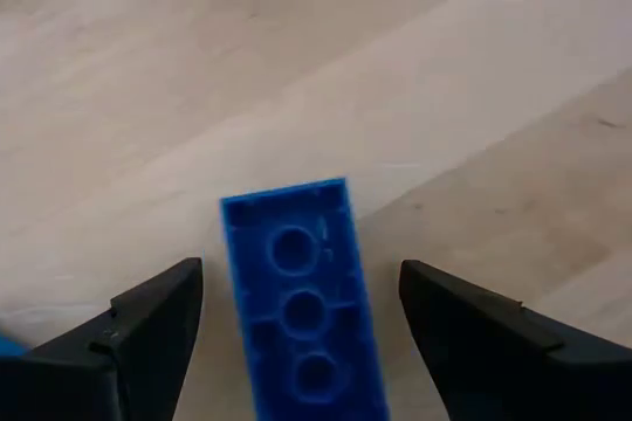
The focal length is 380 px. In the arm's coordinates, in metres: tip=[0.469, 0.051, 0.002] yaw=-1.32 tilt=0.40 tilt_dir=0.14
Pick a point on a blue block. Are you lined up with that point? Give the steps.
Blue block: at (301, 296)
Spot straight below the gripper: (299, 280)
Error right in the image ≈ -0.001 m
Error up in the image ≈ -0.003 m
Image right, in the arm's axes = (cos(yaw), sin(yaw)) = (cos(-1.32), sin(-1.32)) = (0.248, -0.969)
Image up, in the arm's axes = (-sin(yaw), cos(yaw)) = (0.969, 0.248)
Move = error right × image right + error up × image up = -0.001 × (0.248, -0.969) + (-0.003) × (0.969, 0.248) = (-0.003, 0.000) m
Goal = tip + move = (0.469, 0.051) + (-0.003, 0.000) = (0.466, 0.051) m
Length of the move = √((-0.003)² + 0.000²) = 0.003 m
Lined up (within 0.02 m)? 0.003 < 0.02, so yes
